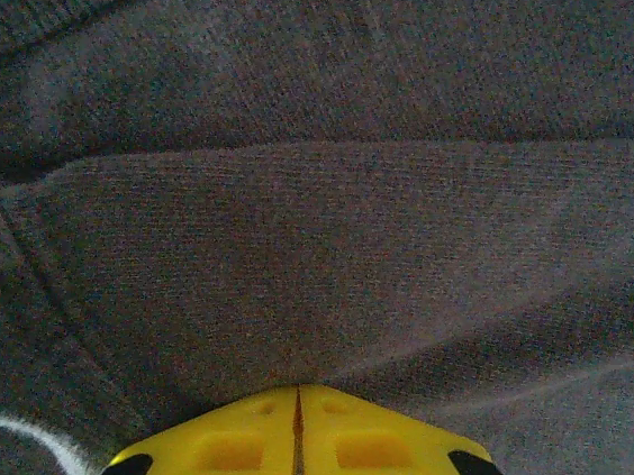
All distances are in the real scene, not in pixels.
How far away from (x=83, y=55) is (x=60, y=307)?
0.125 ft

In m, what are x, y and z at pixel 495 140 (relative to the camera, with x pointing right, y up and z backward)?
(0.030, 0.016, -0.076)

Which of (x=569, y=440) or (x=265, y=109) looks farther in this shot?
(x=569, y=440)

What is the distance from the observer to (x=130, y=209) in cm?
6.5

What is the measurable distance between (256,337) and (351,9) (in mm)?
54

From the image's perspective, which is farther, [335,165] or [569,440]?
[569,440]

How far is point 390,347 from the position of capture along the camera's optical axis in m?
0.085

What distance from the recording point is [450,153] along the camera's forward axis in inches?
2.87

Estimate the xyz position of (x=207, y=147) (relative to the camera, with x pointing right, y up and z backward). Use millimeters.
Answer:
(-17, 14, -68)

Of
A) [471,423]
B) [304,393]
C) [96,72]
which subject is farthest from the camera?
[471,423]

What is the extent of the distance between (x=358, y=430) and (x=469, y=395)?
34mm

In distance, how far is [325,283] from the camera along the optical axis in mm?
76

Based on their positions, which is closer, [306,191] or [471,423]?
[306,191]

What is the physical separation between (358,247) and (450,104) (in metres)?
0.027

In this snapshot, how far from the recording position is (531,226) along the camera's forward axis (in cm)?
7.9

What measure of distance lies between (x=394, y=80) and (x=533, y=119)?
25 mm

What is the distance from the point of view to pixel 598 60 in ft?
0.236

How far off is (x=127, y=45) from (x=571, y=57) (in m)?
0.068

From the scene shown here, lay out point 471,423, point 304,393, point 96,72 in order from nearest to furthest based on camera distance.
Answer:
point 96,72 < point 304,393 < point 471,423

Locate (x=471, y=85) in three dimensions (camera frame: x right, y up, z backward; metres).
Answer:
(0.024, 0.024, -0.071)

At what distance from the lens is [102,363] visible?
7.2cm

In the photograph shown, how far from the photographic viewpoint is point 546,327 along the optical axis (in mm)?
93

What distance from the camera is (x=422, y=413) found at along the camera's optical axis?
9.3 cm
